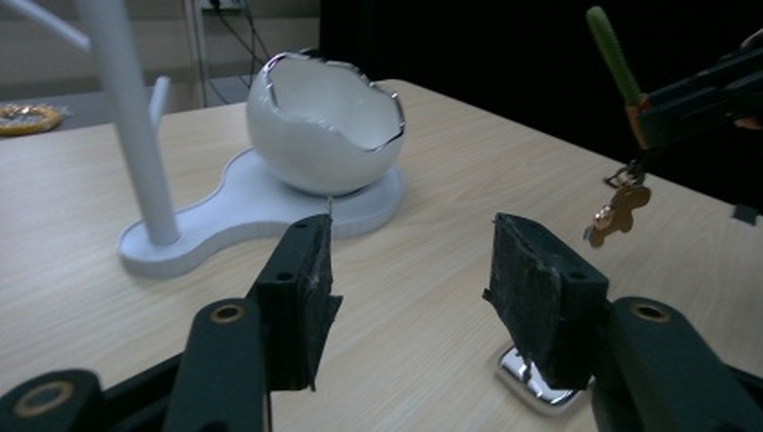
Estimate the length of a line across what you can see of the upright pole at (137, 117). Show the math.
Actual size ≈ 1.9 cm
Edge pixels: (115, 124), (149, 114)
Size in pixels = sqrt((149 - 115)^2 + (124 - 114)^2) = 35 px
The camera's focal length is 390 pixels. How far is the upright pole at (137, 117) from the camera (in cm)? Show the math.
Distance from the camera = focal length * actual size / size in pixels = 390 * 1.9 / 35 = 21.2 cm
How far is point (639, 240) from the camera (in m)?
0.376
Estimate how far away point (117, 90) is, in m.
0.207
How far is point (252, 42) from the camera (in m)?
1.704
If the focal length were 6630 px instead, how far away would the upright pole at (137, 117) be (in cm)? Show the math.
Distance from the camera = focal length * actual size / size in pixels = 6630 * 1.9 / 35 = 359.9 cm
